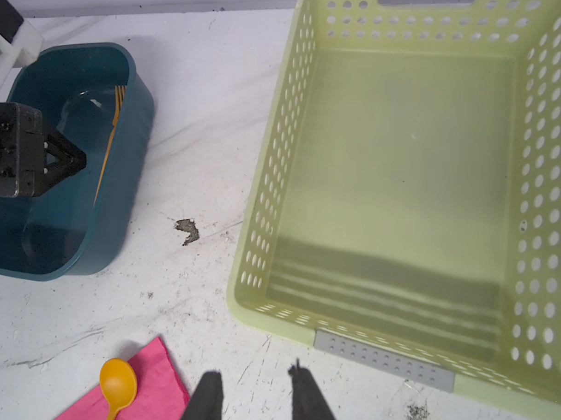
Q: Which side edge of the image, left or right, would the orange spoon seen at (117, 373) reach if pushed sideways along the longest route out?
A: Right.
Q: If x were measured leftward from the right edge, which of the dark blue bin seen at (52, 234) and the image centre would have the higher x, the object or the centre?
A: The object.
